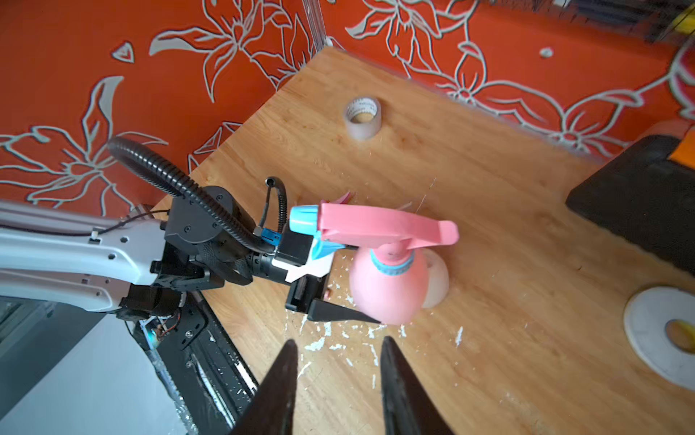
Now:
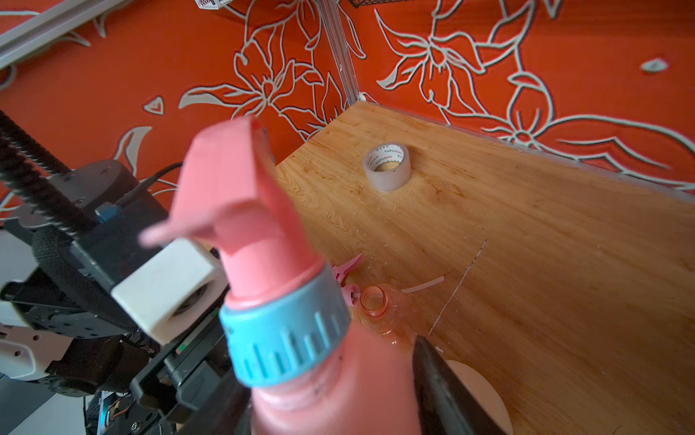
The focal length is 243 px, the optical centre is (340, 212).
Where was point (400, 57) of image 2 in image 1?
[369, 9]
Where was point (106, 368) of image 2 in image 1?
[156, 299]
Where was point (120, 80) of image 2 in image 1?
[83, 24]
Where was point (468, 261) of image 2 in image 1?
[425, 191]
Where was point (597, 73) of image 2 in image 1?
[514, 52]
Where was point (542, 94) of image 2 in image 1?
[480, 61]
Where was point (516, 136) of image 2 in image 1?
[459, 93]
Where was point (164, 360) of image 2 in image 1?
moved
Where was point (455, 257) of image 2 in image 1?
[416, 188]
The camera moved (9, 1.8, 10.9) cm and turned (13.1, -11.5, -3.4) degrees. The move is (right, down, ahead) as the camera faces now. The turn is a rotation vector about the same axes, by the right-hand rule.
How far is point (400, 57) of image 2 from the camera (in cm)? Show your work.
In image 1: (369, 9)
Lens distortion: small, but non-square pixels can throw off triangulation
Depth ≈ 58.0 cm
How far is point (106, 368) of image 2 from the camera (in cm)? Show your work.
In image 1: (156, 299)
Lens distortion: small, but non-square pixels can throw off triangulation
Depth ≈ 37.3 cm
